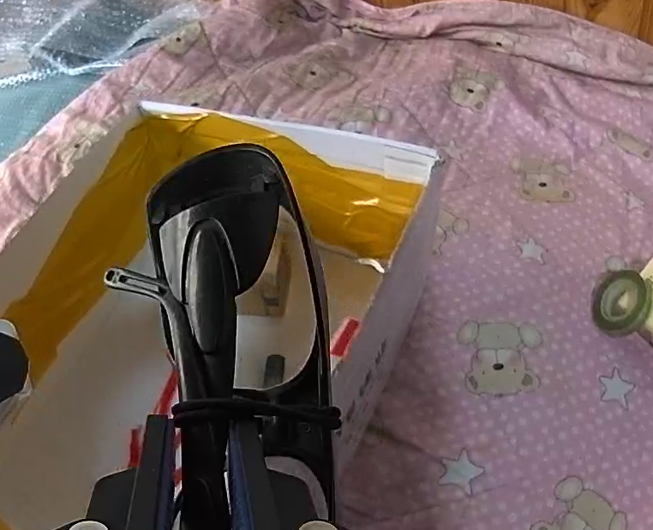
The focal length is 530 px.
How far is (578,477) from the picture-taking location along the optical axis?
29.4cm

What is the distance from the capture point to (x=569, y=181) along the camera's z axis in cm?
44.8

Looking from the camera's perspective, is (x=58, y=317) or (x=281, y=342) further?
(x=58, y=317)

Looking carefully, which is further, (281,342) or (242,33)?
(242,33)

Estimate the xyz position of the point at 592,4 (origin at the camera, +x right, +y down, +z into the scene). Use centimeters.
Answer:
(31.6, -28.4, 48.8)

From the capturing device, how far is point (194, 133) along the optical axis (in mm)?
369

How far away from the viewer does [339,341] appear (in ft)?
1.158

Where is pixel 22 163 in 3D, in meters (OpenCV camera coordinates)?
(-0.314, -0.114, 0.485)

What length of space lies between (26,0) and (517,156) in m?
0.708

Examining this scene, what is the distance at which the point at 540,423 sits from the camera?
1.047 ft

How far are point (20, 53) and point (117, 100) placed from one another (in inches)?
11.17

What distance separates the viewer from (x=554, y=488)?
0.956 feet

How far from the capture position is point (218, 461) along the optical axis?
0.350 ft

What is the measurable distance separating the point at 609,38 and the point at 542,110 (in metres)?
0.142

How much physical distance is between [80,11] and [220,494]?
0.735 m

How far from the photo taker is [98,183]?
349 millimetres

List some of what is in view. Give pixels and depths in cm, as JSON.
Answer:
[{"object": "pink bear-print quilt", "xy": [630, 207], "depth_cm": 42.2}]

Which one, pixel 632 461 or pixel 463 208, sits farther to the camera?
pixel 463 208
